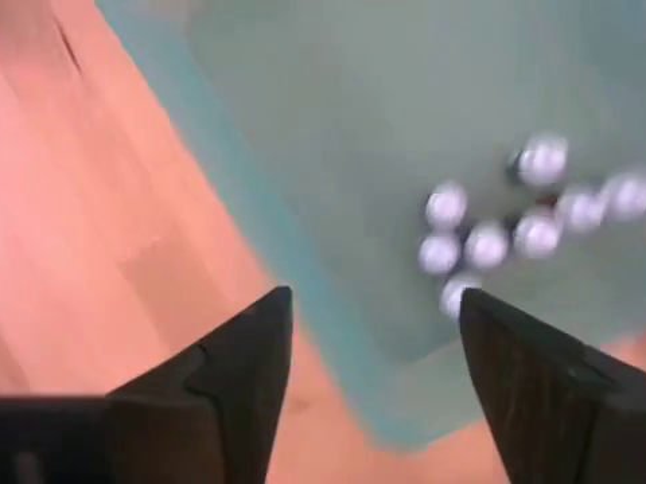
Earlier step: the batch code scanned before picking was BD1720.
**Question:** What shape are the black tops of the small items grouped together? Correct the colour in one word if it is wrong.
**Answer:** White

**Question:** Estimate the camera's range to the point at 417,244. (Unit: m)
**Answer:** 0.23

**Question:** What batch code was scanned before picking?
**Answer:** The batch code scanned was BD1720.

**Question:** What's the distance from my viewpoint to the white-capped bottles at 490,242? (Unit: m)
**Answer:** 0.21

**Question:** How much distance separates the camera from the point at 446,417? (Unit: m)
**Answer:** 0.24

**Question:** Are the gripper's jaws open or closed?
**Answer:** Open, with a wide gap

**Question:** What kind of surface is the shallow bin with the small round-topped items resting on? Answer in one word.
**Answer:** Wooden

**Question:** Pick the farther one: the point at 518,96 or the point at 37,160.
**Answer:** point at 37,160

